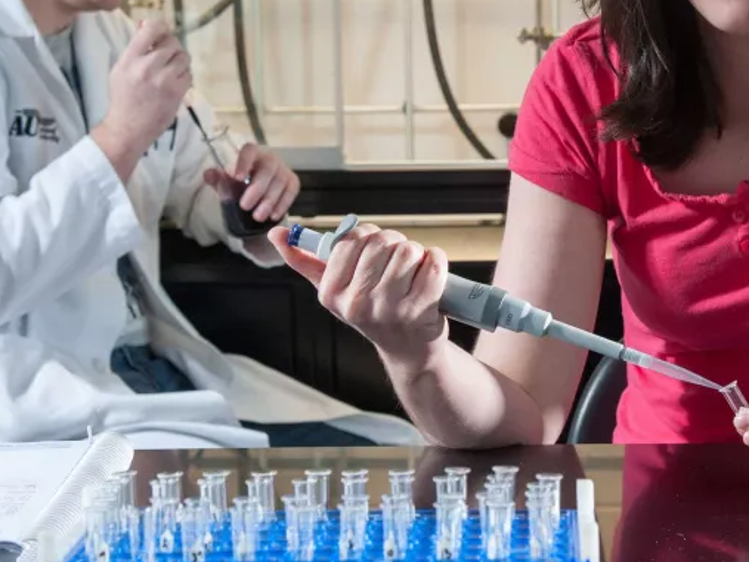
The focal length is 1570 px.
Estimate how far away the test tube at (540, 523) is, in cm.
79.1
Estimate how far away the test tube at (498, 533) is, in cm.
78.0
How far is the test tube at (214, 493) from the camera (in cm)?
81.4
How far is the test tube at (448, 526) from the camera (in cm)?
77.5
